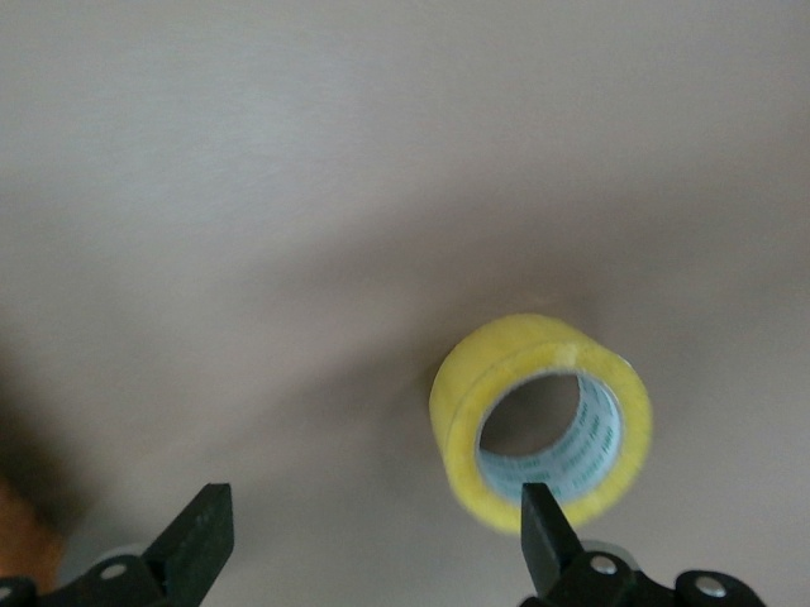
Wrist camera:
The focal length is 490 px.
**How far to go forward till I'm level with the tape at pixel (506, 367)? Reply in plain English.**
That'd be 7.1 cm.

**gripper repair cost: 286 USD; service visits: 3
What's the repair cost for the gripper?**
286 USD

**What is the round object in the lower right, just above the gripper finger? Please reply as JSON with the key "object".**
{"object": "roll of tape"}

**left or right to line up w/ the tape at pixel (506, 367)? Reply in plain English.**
Right, I think.

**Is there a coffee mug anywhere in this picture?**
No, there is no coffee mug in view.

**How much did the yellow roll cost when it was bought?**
Can't tell from the photo.

